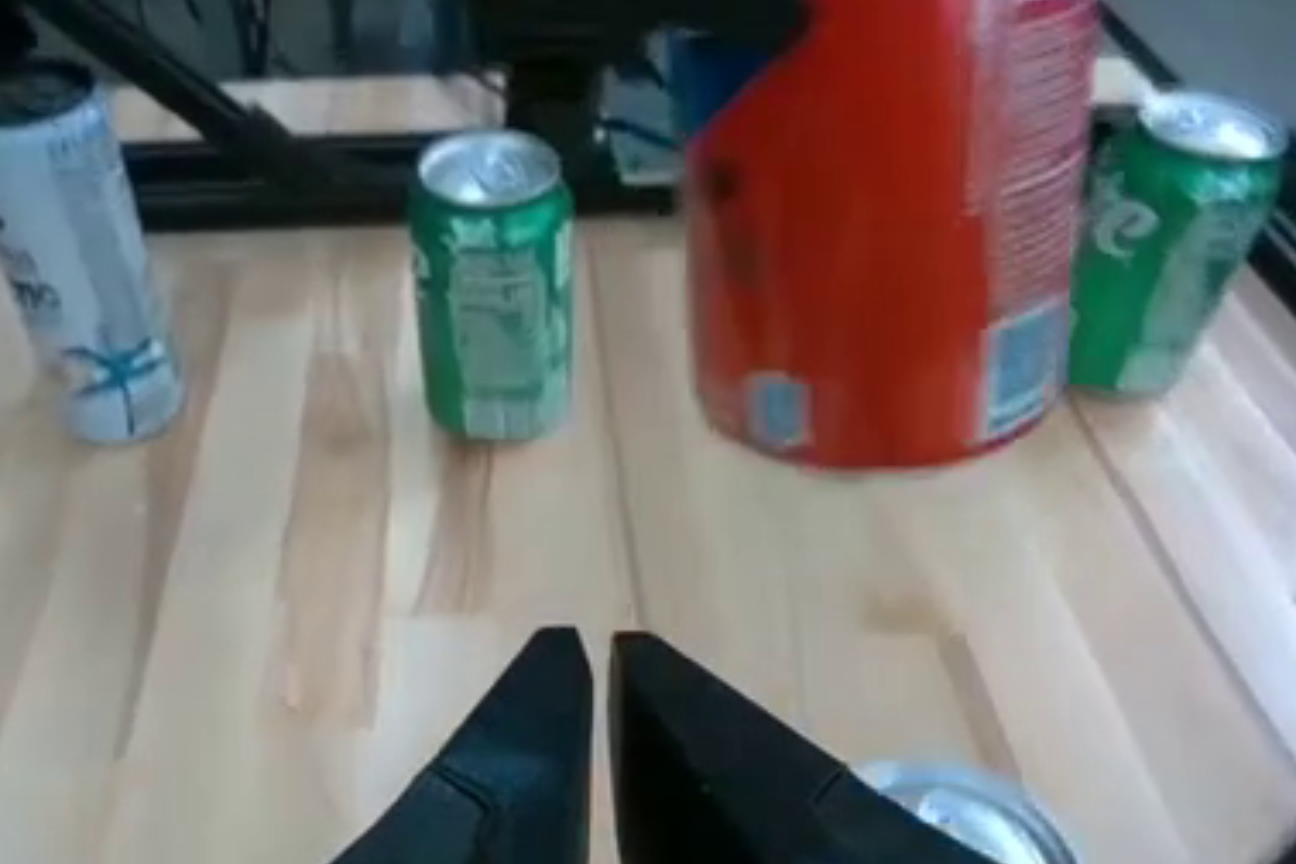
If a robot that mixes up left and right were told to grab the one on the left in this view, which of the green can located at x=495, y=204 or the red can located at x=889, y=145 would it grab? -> the red can
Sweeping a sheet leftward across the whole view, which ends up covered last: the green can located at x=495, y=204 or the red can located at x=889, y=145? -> the green can
